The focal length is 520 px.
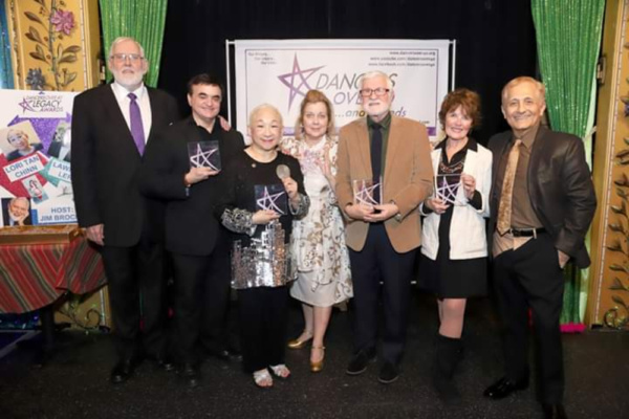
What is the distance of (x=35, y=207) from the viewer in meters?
3.24

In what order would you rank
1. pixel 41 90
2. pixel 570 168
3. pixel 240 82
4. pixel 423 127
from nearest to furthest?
1. pixel 570 168
2. pixel 423 127
3. pixel 41 90
4. pixel 240 82

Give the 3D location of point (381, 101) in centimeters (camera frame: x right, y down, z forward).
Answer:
(34, -55, 263)

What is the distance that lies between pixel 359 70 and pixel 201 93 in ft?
5.58

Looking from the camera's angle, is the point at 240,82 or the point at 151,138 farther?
the point at 240,82

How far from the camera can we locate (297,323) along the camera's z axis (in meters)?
3.75

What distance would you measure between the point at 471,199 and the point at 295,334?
5.28ft

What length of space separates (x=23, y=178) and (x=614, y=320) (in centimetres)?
395

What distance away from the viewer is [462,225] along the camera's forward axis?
102 inches

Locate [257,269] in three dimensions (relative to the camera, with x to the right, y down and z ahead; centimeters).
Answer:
(-28, 30, 257)

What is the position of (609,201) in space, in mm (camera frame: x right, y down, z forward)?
(1947, -52, 3424)

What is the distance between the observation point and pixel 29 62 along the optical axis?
3.31m

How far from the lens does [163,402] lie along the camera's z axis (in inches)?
104

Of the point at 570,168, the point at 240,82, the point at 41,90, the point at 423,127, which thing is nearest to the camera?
the point at 570,168

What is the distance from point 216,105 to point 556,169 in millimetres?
1649

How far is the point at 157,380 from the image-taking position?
2.87 meters

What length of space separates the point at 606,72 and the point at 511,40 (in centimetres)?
86

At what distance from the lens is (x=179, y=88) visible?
4020 millimetres

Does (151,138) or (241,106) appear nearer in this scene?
(151,138)

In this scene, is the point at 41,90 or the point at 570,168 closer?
the point at 570,168

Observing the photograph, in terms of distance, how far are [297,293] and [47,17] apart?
2341 mm

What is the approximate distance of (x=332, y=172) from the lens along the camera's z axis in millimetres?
2830

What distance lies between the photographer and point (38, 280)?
118 inches
